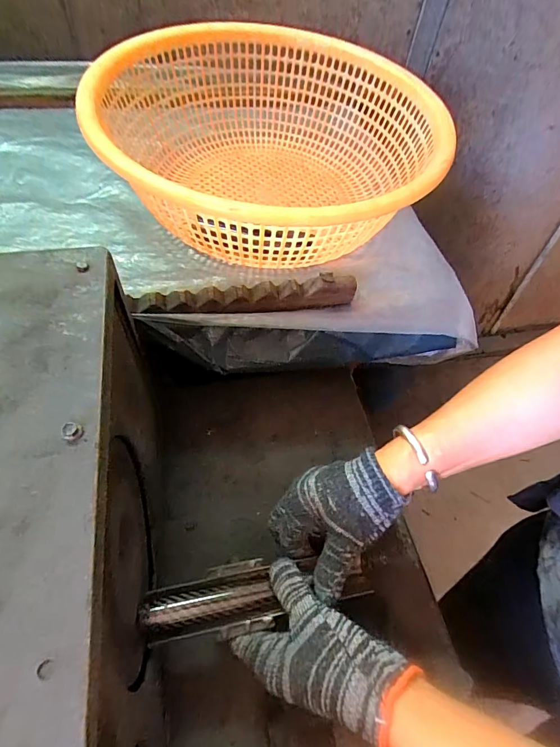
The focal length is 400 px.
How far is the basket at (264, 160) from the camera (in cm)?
49.6
